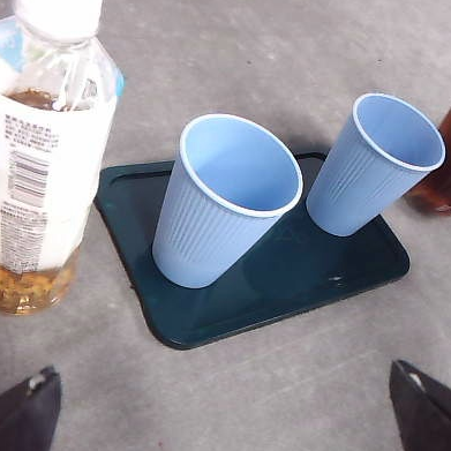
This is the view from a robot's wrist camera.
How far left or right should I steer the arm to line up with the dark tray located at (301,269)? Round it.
0.06 m to the right

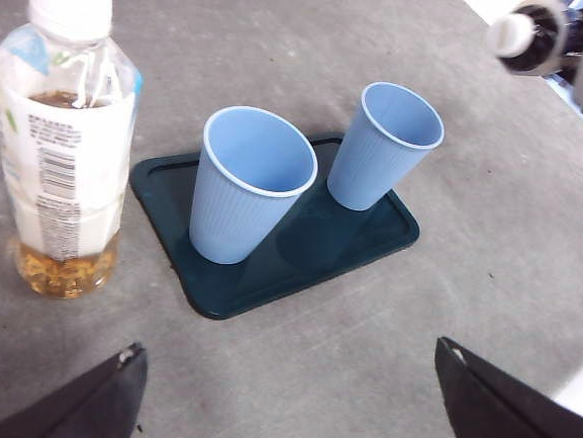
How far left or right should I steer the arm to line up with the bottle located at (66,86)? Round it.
0.10 m to the left

